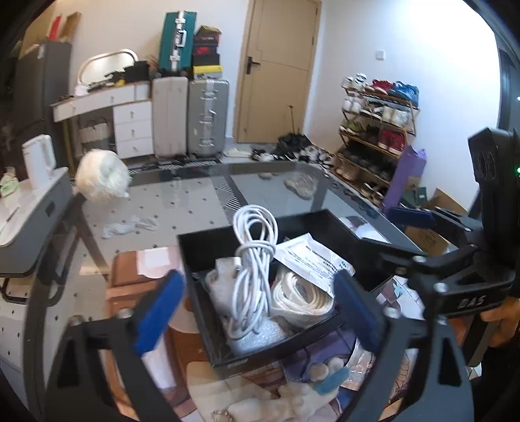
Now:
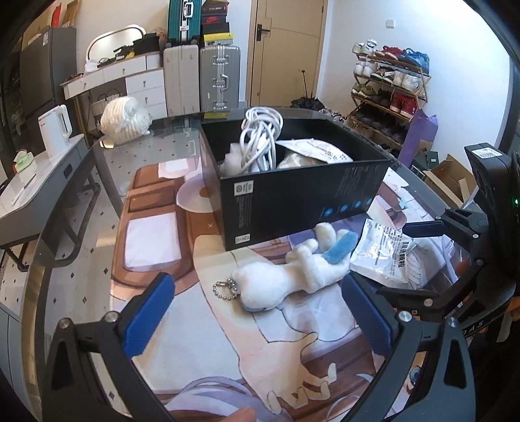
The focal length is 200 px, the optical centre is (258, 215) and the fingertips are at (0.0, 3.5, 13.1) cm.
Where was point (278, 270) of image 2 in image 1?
[272, 411]
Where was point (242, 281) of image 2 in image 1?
[240, 419]
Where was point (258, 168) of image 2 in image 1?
[253, 335]
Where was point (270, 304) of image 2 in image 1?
out of view
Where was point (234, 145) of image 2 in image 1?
[221, 264]
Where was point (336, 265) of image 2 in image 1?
[327, 395]
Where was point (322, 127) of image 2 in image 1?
[320, 220]
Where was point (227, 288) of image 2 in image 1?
[224, 417]
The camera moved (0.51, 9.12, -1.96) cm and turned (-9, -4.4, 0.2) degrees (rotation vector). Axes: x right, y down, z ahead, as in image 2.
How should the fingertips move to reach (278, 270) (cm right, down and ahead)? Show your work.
Same point in image 1: (272, 411)
Lens distortion: too large to triangulate
Estimated depth ≈ 13.4 cm
Right of the camera = (x - centre x) · depth / focal length = (278 - 258) · 13.4 / 200 = 1.3 cm
Down from the camera = (y - centre y) · depth / focal length = (270 - 215) · 13.4 / 200 = 3.7 cm
From the fingertips = (right, down, depth) - fingertips = (1.3, 3.7, 13.4) - (0.0, 3.5, 13.1) = (1.3, 0.2, 0.3) cm
Would the fingertips close on that exact spot? yes
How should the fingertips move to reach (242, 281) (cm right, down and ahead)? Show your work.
Same point in image 1: (240, 419)
Lens distortion: too large to triangulate
Estimated depth ≈ 13.1 cm
Right of the camera ≈ -1.1 cm
Down from the camera ≈ 4.5 cm
From the fingertips = (right, down, depth) - fingertips = (-1.1, 4.5, 13.1) - (0.0, 3.5, 13.1) = (-1.1, 1.0, 0.0) cm
Would the fingertips close on that exact spot? maybe
